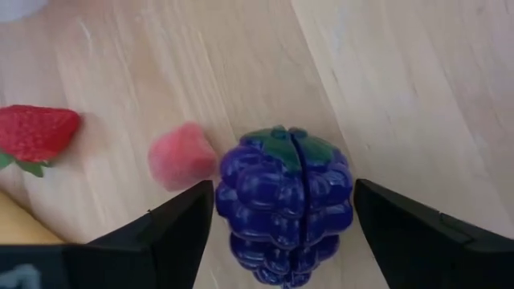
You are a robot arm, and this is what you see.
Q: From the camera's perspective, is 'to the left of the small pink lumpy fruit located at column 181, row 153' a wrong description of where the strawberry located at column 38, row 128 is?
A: no
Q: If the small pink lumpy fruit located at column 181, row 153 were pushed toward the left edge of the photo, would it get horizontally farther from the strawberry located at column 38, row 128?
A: no
